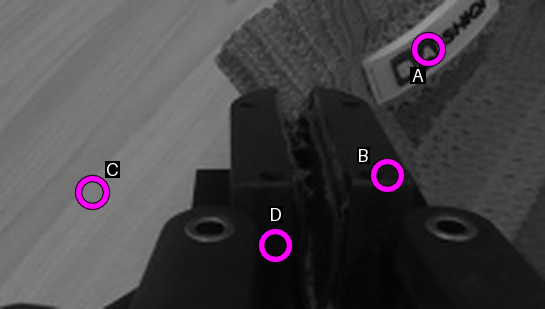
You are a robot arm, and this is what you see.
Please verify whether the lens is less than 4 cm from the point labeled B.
No.
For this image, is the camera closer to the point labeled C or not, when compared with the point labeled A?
No.
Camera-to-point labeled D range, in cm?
8.0 cm.
